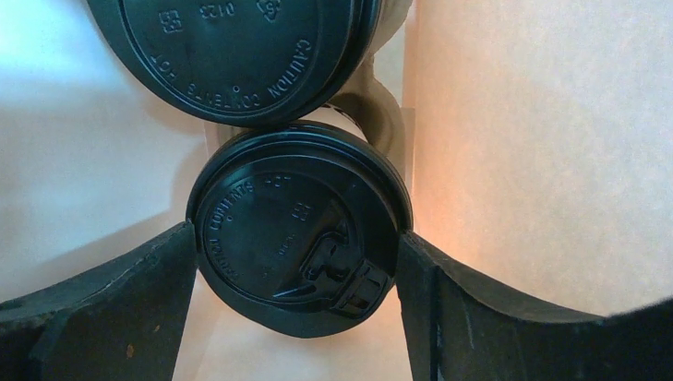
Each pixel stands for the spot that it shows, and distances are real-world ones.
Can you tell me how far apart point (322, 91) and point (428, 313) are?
0.071 metres

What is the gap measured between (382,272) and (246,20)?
95 millimetres

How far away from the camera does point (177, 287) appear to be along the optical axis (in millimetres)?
123

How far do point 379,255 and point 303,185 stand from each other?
3.7 centimetres

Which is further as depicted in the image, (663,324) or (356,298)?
(356,298)

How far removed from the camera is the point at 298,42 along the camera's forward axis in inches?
4.53

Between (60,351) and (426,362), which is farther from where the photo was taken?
(426,362)

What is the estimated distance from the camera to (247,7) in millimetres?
112

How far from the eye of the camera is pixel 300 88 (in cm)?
12.0

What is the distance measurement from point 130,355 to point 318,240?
2.66 inches

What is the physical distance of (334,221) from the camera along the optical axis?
0.447 ft

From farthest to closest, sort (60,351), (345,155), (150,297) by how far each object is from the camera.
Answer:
(345,155) → (150,297) → (60,351)

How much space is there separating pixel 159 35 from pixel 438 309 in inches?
4.39

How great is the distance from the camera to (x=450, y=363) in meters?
0.089

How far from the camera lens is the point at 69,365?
6.8cm

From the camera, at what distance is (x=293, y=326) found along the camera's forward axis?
0.496 feet

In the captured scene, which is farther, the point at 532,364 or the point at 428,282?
the point at 428,282

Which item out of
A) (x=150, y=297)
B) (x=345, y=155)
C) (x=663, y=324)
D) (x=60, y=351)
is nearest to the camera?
(x=663, y=324)

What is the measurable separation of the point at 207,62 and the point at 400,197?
0.250ft

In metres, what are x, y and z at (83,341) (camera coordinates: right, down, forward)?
(-0.048, 0.029, 0.072)

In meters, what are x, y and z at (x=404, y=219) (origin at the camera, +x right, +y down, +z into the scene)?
(0.023, 0.010, 0.139)

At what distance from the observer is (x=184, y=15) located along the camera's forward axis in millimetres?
115

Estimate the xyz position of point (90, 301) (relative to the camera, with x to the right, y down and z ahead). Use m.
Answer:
(-0.049, 0.022, 0.076)
